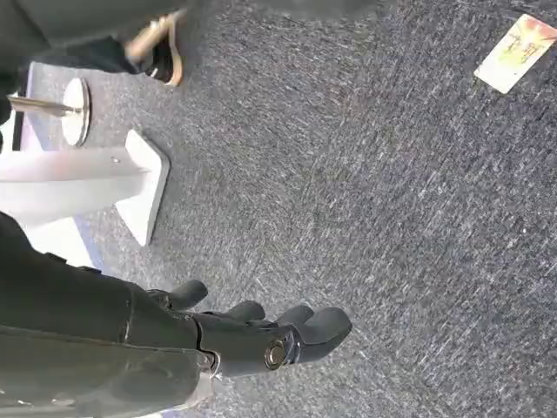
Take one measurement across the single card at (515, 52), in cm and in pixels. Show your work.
Physical size ≈ 6.3 cm
Opposite edges: (500, 39), (532, 66)
Size in pixels = sqrt((532 - 500)^2 + (66 - 39)^2) = 42 px
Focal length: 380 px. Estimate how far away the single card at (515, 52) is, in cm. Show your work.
Depth = focal length * physical size / size in pixels = 380 * 6.3 / 42 = 57.0 cm
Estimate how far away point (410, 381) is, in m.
0.687
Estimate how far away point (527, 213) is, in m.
0.552
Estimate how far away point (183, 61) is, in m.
1.195
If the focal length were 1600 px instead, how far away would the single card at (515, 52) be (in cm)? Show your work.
Depth = focal length * physical size / size in pixels = 1600 * 6.3 / 42 = 240.0 cm
